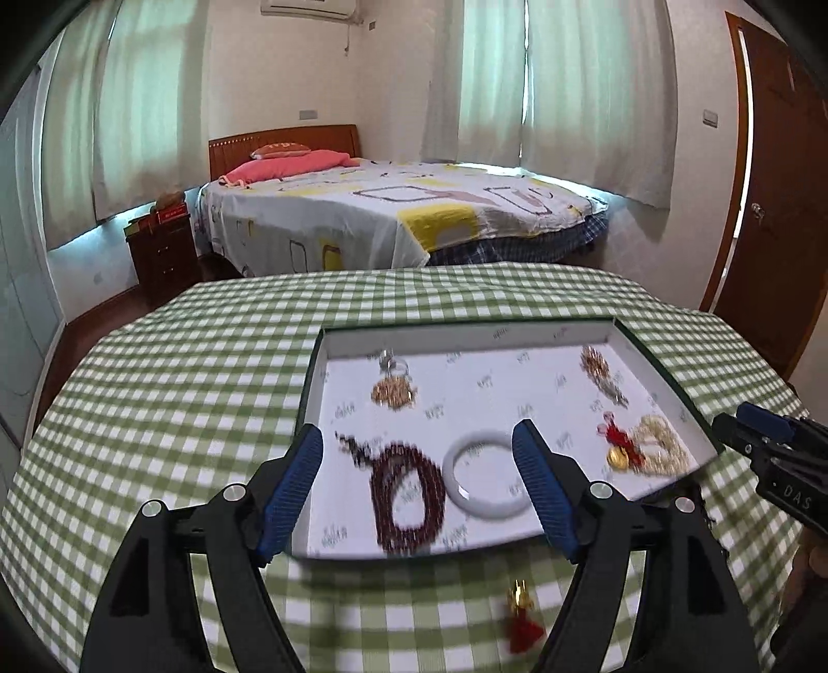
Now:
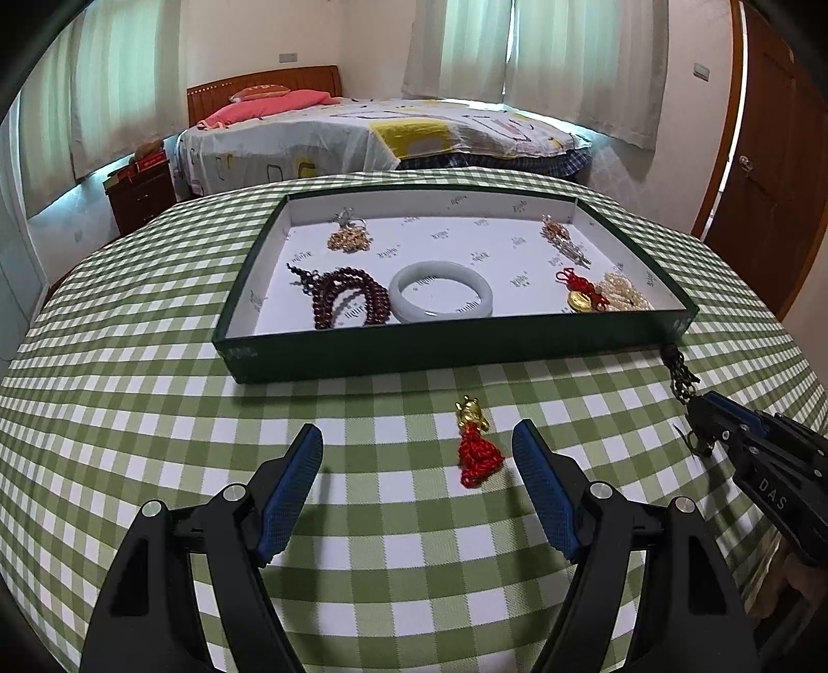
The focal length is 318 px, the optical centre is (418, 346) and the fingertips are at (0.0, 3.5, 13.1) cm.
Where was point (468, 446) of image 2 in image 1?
[518, 628]
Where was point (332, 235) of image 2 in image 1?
[375, 386]
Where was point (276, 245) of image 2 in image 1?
[317, 393]
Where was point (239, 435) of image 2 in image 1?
[311, 621]
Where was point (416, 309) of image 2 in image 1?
[472, 498]
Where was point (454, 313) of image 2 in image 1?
[506, 500]
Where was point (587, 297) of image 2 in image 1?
[625, 454]
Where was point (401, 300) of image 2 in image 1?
[457, 487]
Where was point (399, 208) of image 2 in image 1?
[441, 344]
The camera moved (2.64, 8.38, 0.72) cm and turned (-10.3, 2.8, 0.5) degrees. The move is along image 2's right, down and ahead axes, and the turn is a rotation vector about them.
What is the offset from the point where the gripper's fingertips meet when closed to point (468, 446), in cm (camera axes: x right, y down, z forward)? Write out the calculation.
In image 1: (518, 628)
Lens distortion: too large to triangulate
Estimated depth ≈ 13.2 cm
Right of the camera ≈ 2.2 cm
Down from the camera ≈ 4.3 cm
Offset = (right, down, depth) − fingertips = (2.2, 4.3, 13.2) − (0.0, 3.5, 13.1) = (2.2, 0.8, 0.1) cm
Between the fingers? maybe
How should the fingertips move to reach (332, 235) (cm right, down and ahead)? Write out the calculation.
In image 1: (375, 386)
Lens distortion: too large to triangulate
Estimated depth ≈ 26.3 cm
Right of the camera ≈ -7.6 cm
Down from the camera ≈ -9.8 cm
Offset = (right, down, depth) − fingertips = (-7.6, -9.8, 26.3) − (0.0, 3.5, 13.1) = (-7.6, -13.3, 13.2) cm
Between the fingers? no
